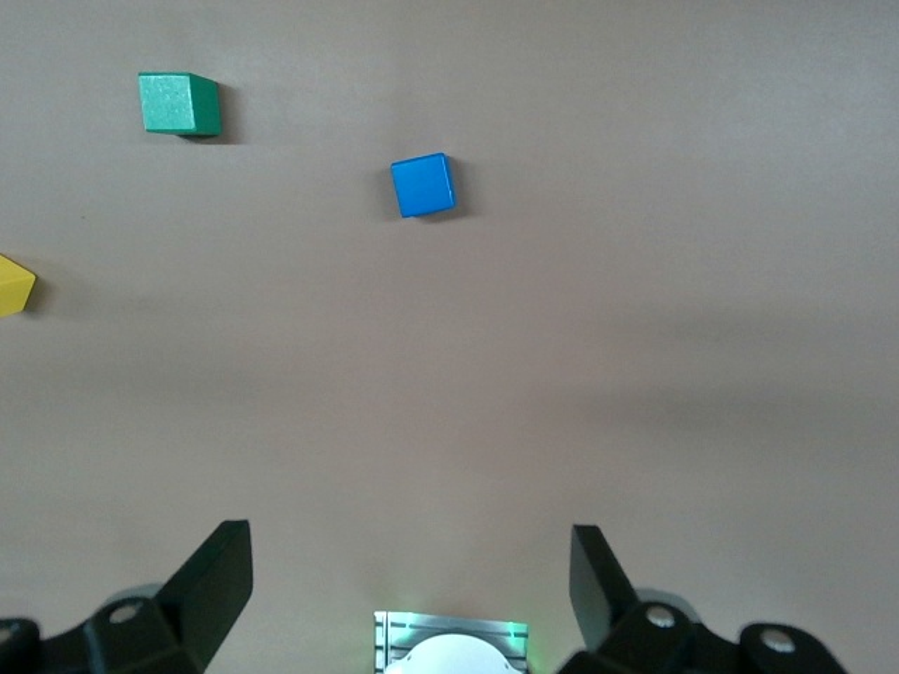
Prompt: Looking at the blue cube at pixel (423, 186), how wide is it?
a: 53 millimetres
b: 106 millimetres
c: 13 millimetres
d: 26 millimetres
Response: a

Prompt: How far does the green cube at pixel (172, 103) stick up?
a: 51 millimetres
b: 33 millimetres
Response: a

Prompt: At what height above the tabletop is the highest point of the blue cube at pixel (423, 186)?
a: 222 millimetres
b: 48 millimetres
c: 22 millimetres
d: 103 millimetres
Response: b

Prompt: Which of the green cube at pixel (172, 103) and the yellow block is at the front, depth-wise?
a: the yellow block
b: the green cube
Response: b

